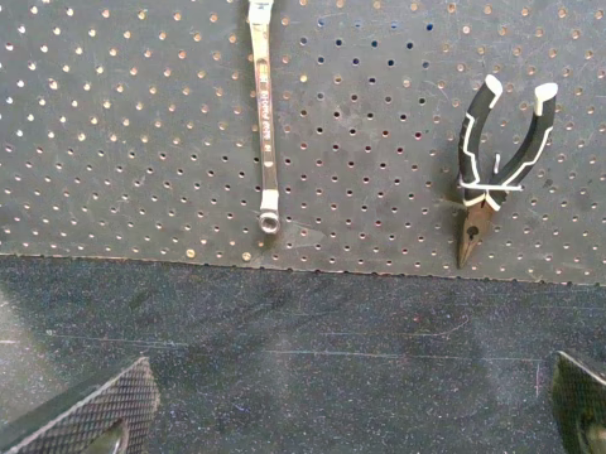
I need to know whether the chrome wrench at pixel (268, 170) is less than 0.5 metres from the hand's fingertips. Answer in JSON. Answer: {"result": true}
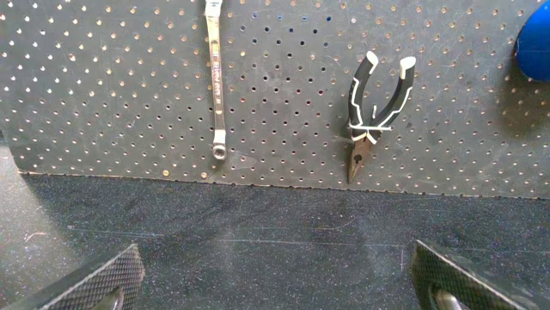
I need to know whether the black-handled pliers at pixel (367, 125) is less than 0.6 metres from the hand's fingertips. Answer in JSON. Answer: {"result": true}
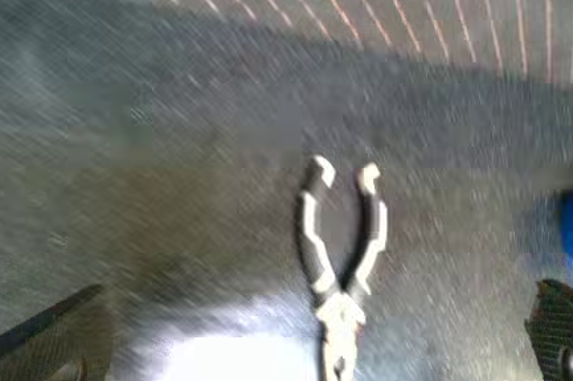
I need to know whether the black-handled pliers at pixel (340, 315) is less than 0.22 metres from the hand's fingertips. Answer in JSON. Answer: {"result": true}
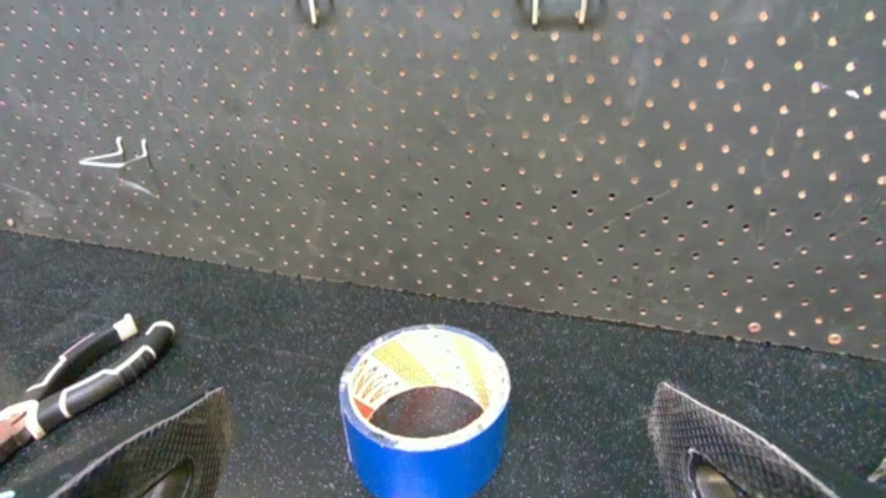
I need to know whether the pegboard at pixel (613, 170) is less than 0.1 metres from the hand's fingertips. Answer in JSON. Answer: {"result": false}
